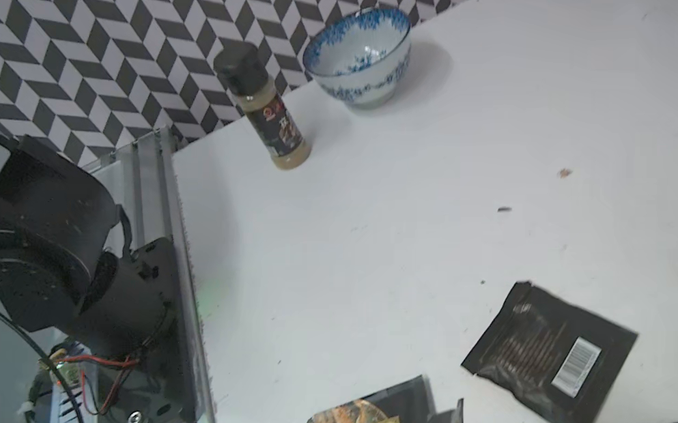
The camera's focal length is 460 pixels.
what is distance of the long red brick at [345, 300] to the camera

I can't find the long red brick in this picture.

What's the depth to point [169, 380]?

about 35.5 cm

Give me the range from the camera to the table at [448, 156].

about 42.7 cm

i need the depth for point [87, 246]

about 33.0 cm

